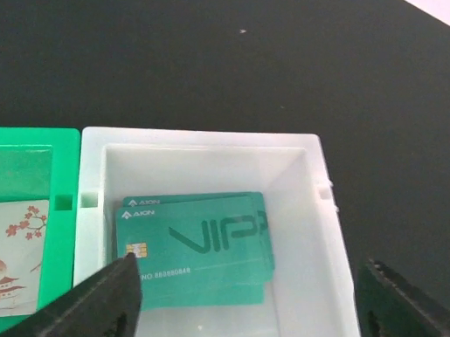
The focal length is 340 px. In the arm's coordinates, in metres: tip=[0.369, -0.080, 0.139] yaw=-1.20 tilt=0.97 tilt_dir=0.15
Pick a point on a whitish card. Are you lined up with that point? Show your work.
Whitish card: pixel (1, 256)
Where the gripper would land if it went straight down: (186, 308)
Gap right in the picture ≈ -0.099 m
Gap up in the picture ≈ 0.021 m
Picture right, in the arm's axes = (cos(yaw), sin(yaw)) = (cos(-1.20), sin(-1.20)) = (0.362, -0.932)
Picture up, in the arm's axes = (-sin(yaw), cos(yaw)) = (0.932, 0.362)
Move = gap right × picture right + gap up × picture up = -0.099 × (0.362, -0.932) + 0.021 × (0.932, 0.362) = (-0.016, 0.100) m
Target = tip + move = (0.369, -0.080) + (-0.016, 0.100) = (0.353, 0.020) m
Distance to move = √((-0.016)² + 0.100²) = 0.101 m
Lined up (within 0.02 m)? 0.101 ≥ 0.02, so no
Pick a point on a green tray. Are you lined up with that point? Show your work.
Green tray: pixel (18, 140)
Where the gripper would land if it went straight down: (186, 308)
Gap right in the picture ≈ -0.086 m
Gap up in the picture ≈ 0.057 m
Picture right, in the arm's axes = (cos(yaw), sin(yaw)) = (cos(-1.20), sin(-1.20)) = (0.362, -0.932)
Picture up, in the arm's axes = (-sin(yaw), cos(yaw)) = (0.932, 0.362)
Move = gap right × picture right + gap up × picture up = -0.086 × (0.362, -0.932) + 0.057 × (0.932, 0.362) = (0.022, 0.101) m
Target = tip + move = (0.369, -0.080) + (0.022, 0.101) = (0.391, 0.021) m
Distance to move = √(0.022² + 0.101²) = 0.103 m
Lined up (within 0.02 m)? 0.103 ≥ 0.02, so no
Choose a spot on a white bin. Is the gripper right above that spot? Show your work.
White bin: pixel (203, 140)
Where the gripper would land if it went straight down: (186, 308)
Gap right in the picture ≈ -0.008 m (measured parallel to the ground, though from here the point appears right of the landing spot)
Gap up in the picture ≈ 0.072 m
Picture right, in the arm's axes = (cos(yaw), sin(yaw)) = (cos(-1.20), sin(-1.20)) = (0.362, -0.932)
Picture up, in the arm's axes = (-sin(yaw), cos(yaw)) = (0.932, 0.362)
Move = gap right × picture right + gap up × picture up = -0.008 × (0.362, -0.932) + 0.072 × (0.932, 0.362) = (0.064, 0.034) m
Target = tip + move = (0.369, -0.080) + (0.064, 0.034) = (0.433, -0.046) m
Distance to move = √(0.064² + 0.034²) = 0.072 m
Lined up (within 0.02 m)? 0.072 ≥ 0.02, so no
